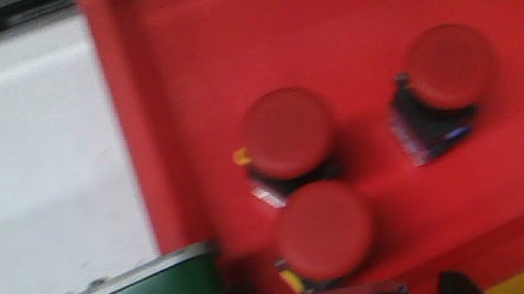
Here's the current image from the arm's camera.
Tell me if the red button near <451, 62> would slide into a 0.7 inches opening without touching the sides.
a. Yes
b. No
b
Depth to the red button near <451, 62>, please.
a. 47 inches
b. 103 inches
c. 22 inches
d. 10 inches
d
